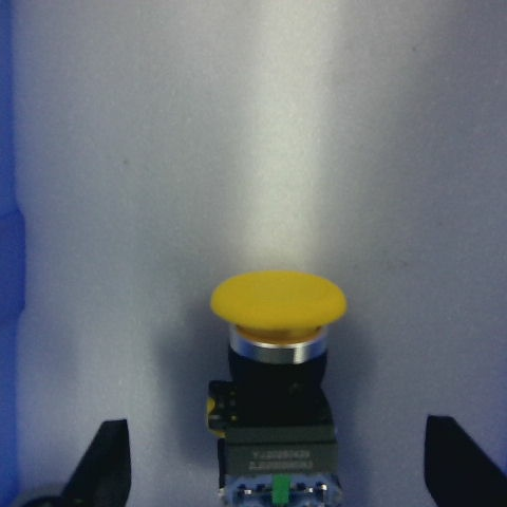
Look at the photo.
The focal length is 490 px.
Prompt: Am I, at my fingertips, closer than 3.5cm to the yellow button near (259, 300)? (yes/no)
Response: No.

